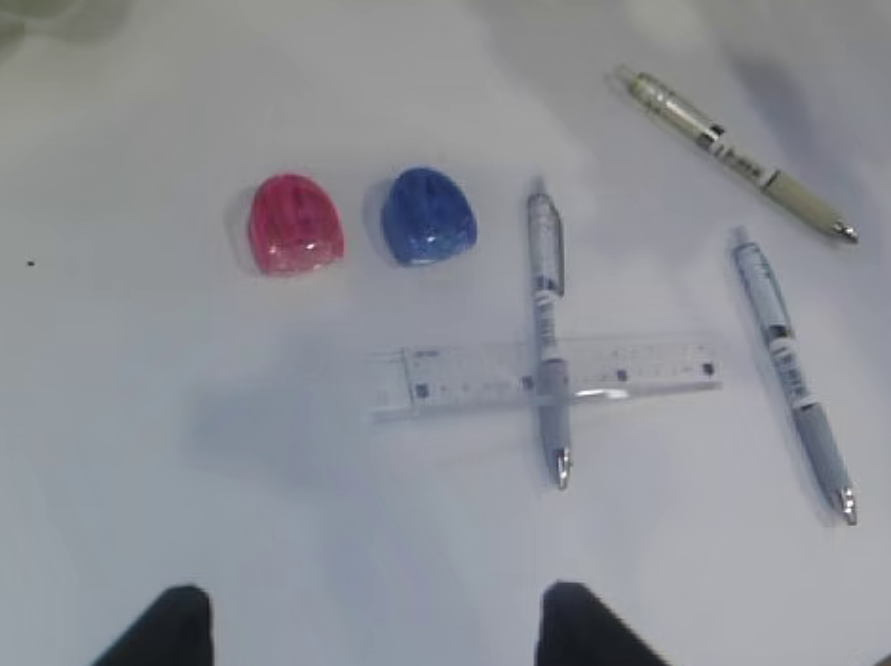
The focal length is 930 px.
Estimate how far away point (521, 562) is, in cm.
37.5
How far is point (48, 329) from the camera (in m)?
0.36
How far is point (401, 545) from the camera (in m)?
0.36
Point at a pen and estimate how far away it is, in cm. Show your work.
Position in the image: (644, 86)
Opposite edges: (616, 68), (856, 242)
Apparent span = √((856 − 616)² + (242 − 68)²) = 296 px
True span ≈ 14.9 cm
Distance from the camera = focal length × true span / apparent span = 930 × 14.9 / 296 = 46.8 cm
